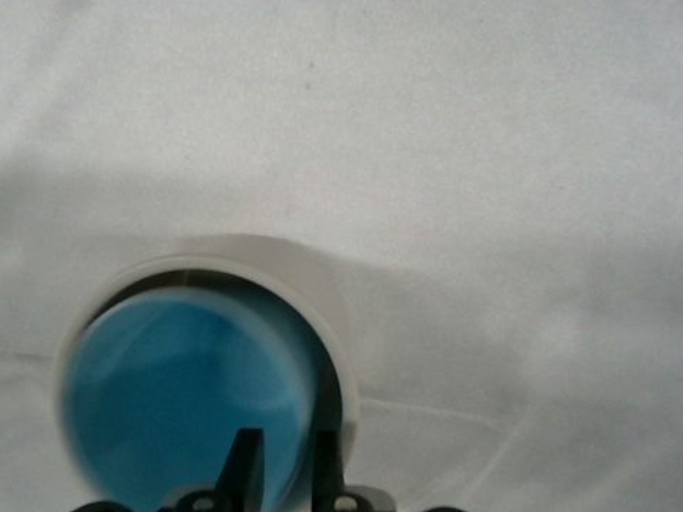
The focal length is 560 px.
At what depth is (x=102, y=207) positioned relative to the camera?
0.796 feet

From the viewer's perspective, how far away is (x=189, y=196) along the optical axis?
0.241 m

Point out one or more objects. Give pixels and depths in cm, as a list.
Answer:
- blue cup (181,404): 17.2 cm

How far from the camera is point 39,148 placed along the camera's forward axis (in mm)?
240

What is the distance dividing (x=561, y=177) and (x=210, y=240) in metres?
0.151

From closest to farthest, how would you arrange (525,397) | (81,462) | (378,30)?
(81,462)
(378,30)
(525,397)

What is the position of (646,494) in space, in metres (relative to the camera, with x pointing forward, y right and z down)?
(0.252, 0.138, 0.108)

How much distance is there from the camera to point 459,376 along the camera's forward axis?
0.247 m

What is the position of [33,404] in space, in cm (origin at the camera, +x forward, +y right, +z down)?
(25.9, -14.7, 7.1)

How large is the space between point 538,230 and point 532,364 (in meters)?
0.059

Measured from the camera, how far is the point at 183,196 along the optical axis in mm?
241

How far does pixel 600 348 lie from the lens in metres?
0.243

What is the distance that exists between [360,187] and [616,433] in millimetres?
157

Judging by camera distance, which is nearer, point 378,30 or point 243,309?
point 243,309

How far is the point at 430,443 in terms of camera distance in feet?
0.830

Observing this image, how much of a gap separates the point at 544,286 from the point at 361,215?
84mm

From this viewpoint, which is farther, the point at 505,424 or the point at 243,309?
the point at 505,424

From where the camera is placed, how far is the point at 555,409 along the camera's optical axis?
24.8 centimetres
